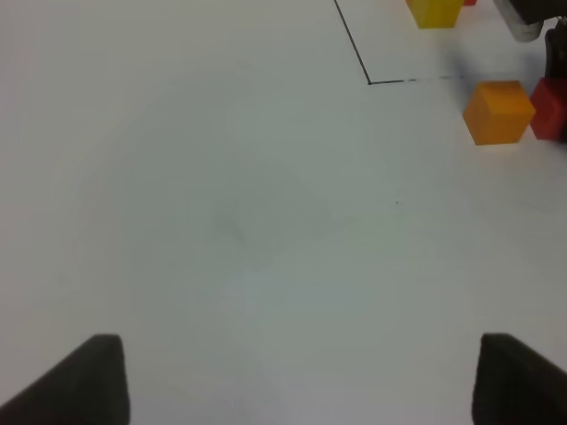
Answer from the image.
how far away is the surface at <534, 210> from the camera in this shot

17.8 inches

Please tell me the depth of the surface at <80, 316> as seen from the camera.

14.9 inches

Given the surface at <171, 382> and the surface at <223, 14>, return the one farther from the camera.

the surface at <223, 14>

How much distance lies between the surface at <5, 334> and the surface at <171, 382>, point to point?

4.5 inches

